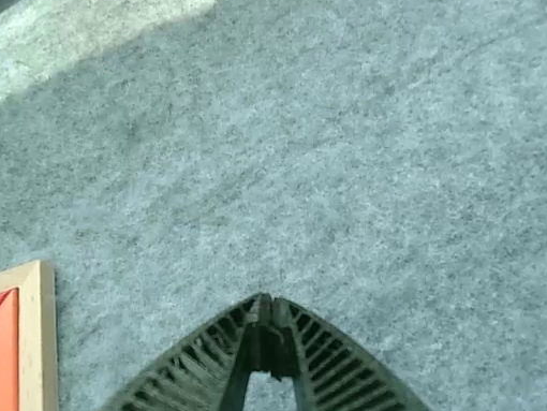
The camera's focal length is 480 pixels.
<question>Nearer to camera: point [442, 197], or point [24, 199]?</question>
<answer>point [442, 197]</answer>
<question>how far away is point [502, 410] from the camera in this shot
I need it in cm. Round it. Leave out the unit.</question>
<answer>14</answer>
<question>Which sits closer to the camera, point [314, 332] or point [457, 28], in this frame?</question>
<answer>point [314, 332]</answer>
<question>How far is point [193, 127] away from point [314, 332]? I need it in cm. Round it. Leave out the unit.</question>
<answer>13</answer>
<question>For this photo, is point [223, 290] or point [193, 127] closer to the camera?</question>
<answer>point [223, 290]</answer>
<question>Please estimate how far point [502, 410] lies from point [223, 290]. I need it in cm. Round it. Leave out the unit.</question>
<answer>10</answer>
